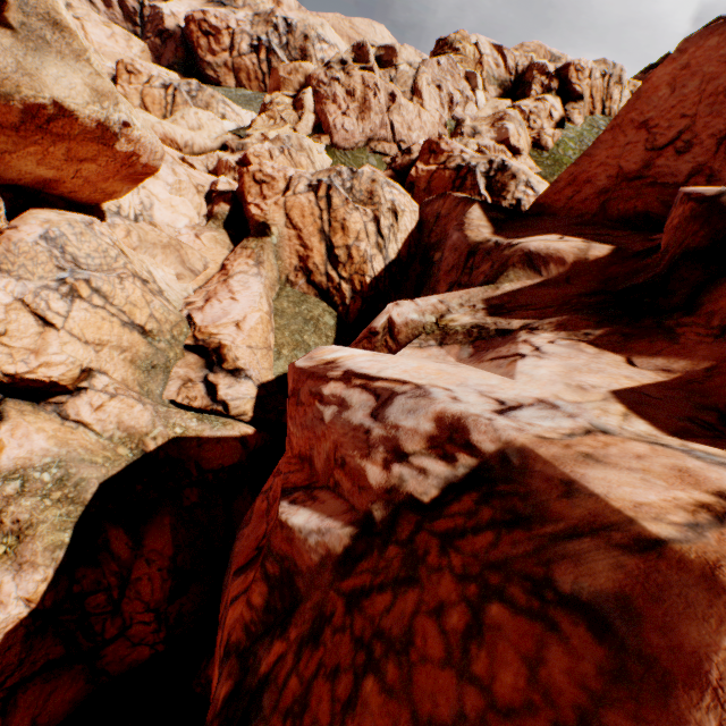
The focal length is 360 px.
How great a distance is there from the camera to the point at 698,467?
370 cm

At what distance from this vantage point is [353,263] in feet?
73.0

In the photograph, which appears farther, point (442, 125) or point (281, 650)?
point (442, 125)

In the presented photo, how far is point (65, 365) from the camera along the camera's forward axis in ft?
38.0

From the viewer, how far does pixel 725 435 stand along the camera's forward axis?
5090 mm

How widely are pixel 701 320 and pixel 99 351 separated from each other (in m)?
17.4

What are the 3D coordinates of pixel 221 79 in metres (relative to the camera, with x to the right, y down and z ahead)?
(-29.13, -58.38, 74.88)

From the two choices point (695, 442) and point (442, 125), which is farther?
point (442, 125)

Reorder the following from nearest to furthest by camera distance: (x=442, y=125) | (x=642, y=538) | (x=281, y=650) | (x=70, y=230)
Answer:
(x=642, y=538) < (x=281, y=650) < (x=70, y=230) < (x=442, y=125)

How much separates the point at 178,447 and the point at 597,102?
198 ft

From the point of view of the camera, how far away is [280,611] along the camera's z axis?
4.75 meters

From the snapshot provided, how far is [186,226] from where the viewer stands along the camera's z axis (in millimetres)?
22141

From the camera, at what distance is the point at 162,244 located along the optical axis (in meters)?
18.3

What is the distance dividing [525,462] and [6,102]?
16.1 metres

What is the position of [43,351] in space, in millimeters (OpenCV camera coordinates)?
(-9938, -371, 11297)

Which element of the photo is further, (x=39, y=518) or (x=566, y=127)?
(x=566, y=127)

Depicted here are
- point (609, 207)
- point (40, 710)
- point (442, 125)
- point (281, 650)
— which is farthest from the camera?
point (442, 125)

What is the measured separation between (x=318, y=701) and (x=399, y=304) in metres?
11.9

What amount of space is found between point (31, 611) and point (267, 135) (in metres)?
33.7

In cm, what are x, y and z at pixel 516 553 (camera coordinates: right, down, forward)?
(134, 166, 317)

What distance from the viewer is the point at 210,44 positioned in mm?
73625

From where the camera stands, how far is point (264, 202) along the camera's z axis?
73.3ft

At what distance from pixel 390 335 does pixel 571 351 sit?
20.2ft
